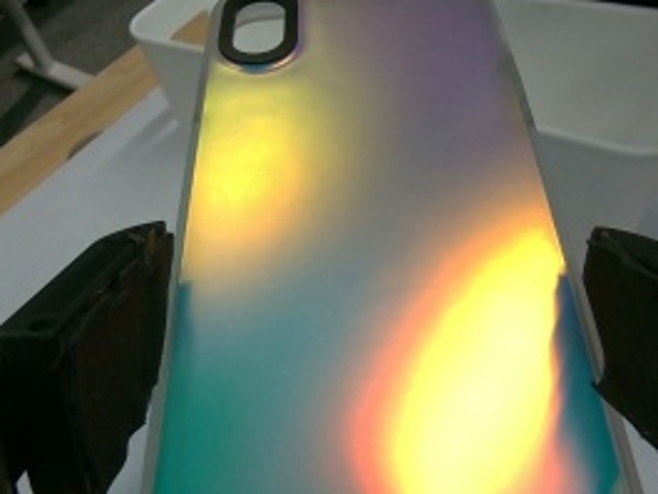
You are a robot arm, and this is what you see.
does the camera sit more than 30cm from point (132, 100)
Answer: yep
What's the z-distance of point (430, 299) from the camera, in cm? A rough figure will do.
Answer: 8cm
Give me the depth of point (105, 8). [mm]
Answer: 1921mm
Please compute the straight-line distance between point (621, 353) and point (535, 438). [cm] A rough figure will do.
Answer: 2cm
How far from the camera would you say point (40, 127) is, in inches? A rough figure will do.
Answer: 17in
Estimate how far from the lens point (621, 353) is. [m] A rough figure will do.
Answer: 0.08m
